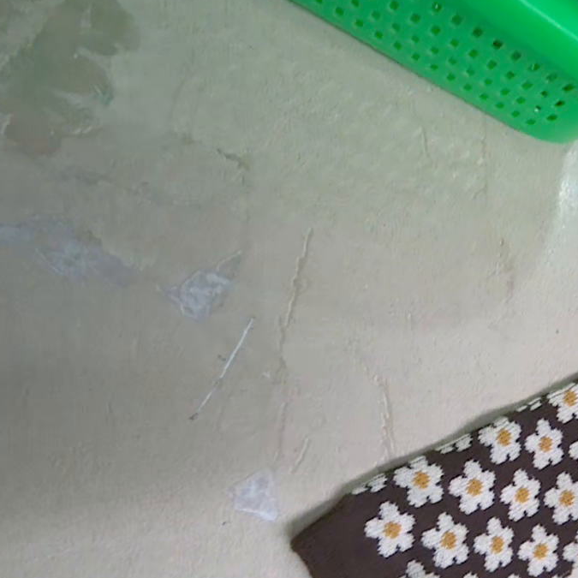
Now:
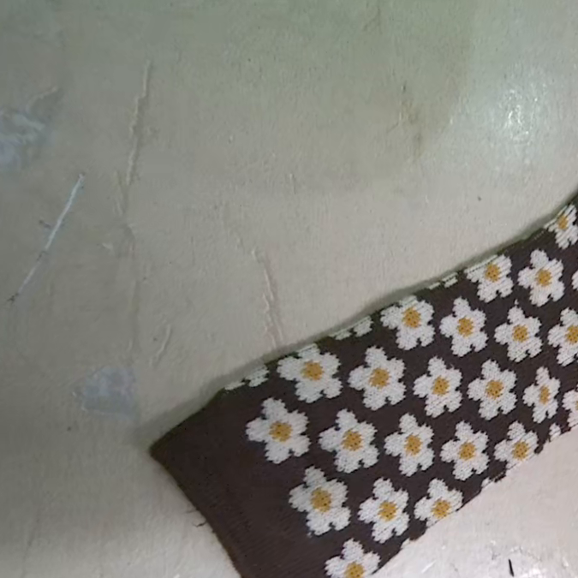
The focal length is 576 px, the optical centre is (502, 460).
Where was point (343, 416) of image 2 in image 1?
[443, 519]
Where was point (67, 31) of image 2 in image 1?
[252, 208]
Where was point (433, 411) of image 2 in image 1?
[515, 515]
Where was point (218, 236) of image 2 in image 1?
[351, 366]
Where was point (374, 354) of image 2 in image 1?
[471, 467]
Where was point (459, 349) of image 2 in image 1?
[539, 463]
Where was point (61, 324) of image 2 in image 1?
[226, 439]
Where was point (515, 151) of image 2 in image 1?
out of view
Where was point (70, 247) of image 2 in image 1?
[239, 376]
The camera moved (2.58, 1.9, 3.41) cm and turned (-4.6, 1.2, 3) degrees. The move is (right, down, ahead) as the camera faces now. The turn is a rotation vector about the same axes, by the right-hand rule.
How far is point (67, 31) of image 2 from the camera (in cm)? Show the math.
Same point in image 1: (252, 208)
Lens distortion: small, but non-square pixels can throw off triangulation
Depth by eye ≈ 16.5 cm
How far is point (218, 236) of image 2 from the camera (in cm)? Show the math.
Same point in image 1: (351, 366)
Lens distortion: small, but non-square pixels can throw off triangulation
Depth by eye ≈ 18.6 cm
